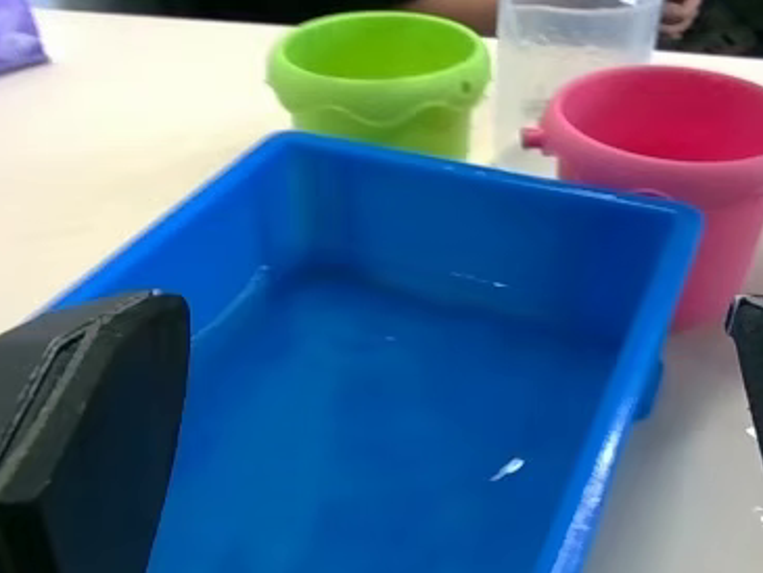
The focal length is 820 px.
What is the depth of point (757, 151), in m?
0.359
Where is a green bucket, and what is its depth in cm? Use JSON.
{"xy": [412, 55], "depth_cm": 45.7}
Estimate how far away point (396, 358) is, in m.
0.342
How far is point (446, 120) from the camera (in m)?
0.397
